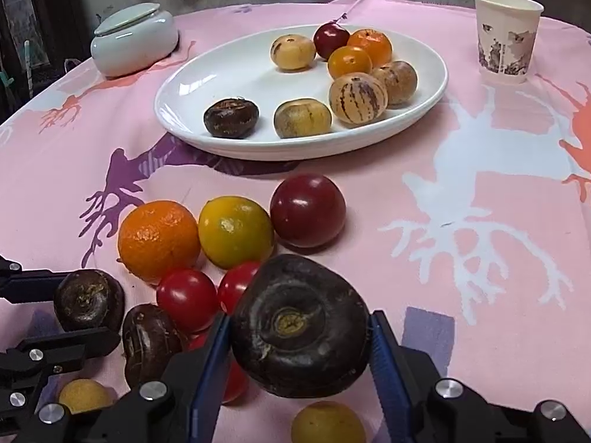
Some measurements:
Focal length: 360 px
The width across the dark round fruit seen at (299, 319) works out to 4.6 cm.
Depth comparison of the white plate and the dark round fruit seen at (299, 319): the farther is the white plate.
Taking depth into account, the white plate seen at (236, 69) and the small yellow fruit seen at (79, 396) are 34.1 cm apart.
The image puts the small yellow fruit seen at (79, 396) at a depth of 12.6 cm.
